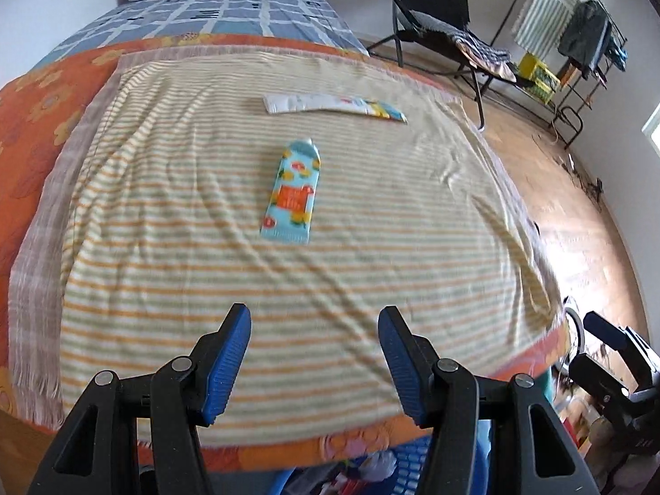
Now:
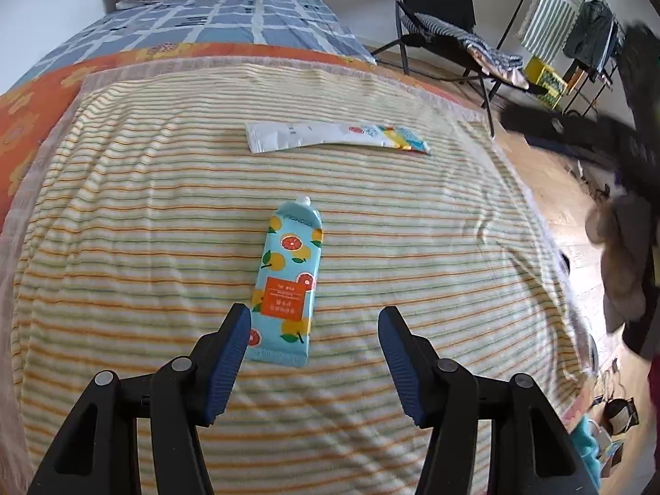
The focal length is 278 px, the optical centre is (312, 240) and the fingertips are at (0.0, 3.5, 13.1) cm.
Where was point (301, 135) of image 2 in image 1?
[304, 102]
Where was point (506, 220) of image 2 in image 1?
[472, 176]
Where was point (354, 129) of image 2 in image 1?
[345, 100]
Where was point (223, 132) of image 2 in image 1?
[246, 99]
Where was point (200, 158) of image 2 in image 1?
[230, 115]
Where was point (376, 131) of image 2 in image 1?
[361, 103]
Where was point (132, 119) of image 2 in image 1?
[173, 87]
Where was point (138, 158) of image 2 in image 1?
[181, 114]
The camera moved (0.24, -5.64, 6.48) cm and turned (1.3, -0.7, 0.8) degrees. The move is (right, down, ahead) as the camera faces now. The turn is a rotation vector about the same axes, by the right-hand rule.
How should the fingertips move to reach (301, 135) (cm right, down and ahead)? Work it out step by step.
In image 1: (304, 102)
Lens distortion: too large to triangulate
Depth ≈ 20.1 cm
Right of the camera ≈ -0.8 cm
Down from the camera ≈ -8.0 cm
From the fingertips = (right, down, depth) − fingertips = (-0.8, -8.0, 20.1) − (0.0, 3.5, 13.1) = (-0.8, -11.5, 7.0) cm
Between the fingers? no
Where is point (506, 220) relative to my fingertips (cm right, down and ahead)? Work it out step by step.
In image 1: (472, 176)
Lens distortion: too large to triangulate
Depth ≈ 23.7 cm
Right of the camera ≈ 20.2 cm
Down from the camera ≈ -2.1 cm
From the fingertips = (right, down, depth) − fingertips = (20.2, -2.1, 23.7) − (0.0, 3.5, 13.1) = (20.2, -5.6, 10.6) cm
Between the fingers? no
